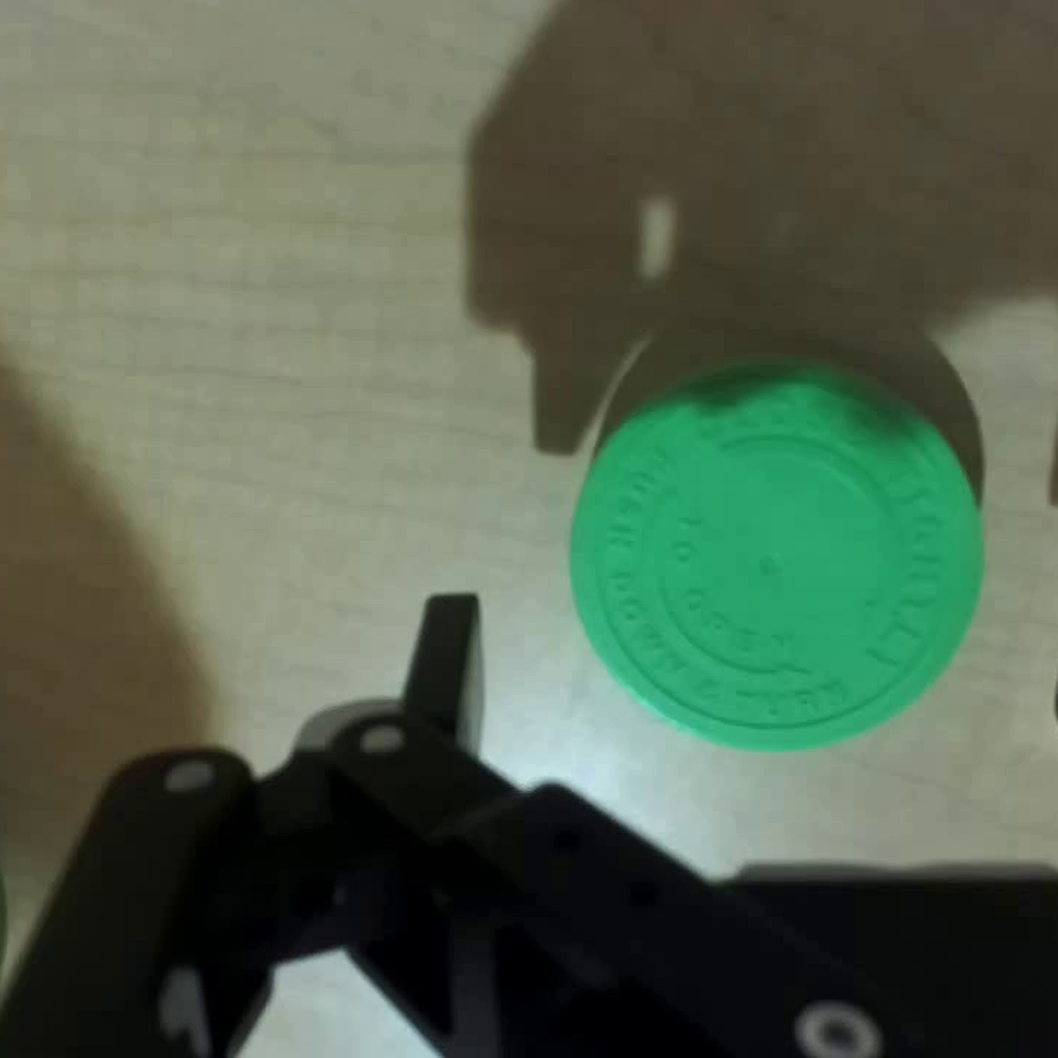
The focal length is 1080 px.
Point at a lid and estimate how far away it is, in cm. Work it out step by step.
Location: (779, 559)
Edges: (569, 557), (982, 557)
Apparent size = 982 - 569 = 413 px
Real size ≈ 7.0 cm
Depth = focal length · real size / apparent size = 1080 · 7.0 / 413 = 18.3 cm
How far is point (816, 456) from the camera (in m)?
0.182
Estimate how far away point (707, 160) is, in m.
0.187
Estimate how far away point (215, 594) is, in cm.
21.5
